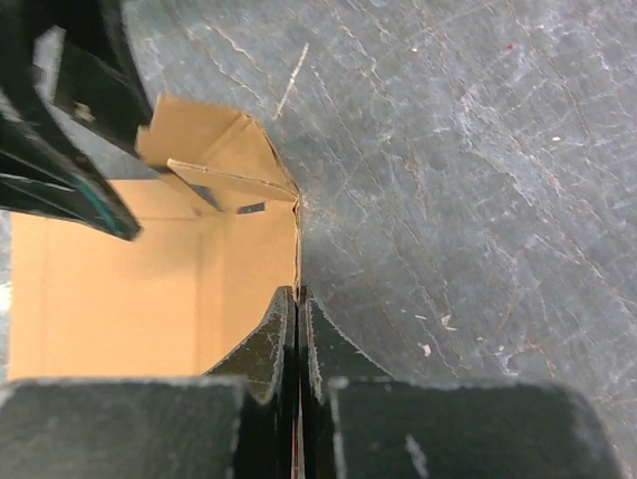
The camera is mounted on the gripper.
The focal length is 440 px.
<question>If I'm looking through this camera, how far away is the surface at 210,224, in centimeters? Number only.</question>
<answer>32.0</answer>
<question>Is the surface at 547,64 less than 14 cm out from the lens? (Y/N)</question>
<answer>N</answer>
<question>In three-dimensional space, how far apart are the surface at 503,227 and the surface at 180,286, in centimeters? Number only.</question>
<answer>24.0</answer>
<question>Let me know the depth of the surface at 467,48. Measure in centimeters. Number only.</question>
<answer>34.1</answer>
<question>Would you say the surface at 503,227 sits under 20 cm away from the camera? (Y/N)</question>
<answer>N</answer>
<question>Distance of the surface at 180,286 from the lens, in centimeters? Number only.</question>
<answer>31.8</answer>
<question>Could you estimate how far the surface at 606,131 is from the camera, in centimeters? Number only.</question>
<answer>32.3</answer>
